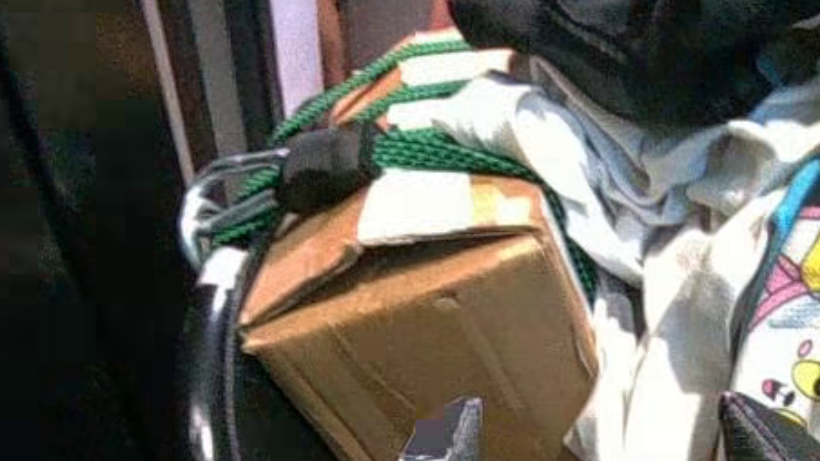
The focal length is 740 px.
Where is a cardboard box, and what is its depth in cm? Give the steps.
Location: (423, 294)
Opposite edges: (243, 332), (595, 369)
Apparent span = √((595 − 243)² + (369 − 332)²) = 354 px
True span ≈ 12.0 cm
Depth = focal length × true span / apparent span = 740 × 12.0 / 354 = 25.1 cm
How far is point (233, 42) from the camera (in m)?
0.808
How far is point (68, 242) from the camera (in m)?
0.255
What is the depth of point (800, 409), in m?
0.200
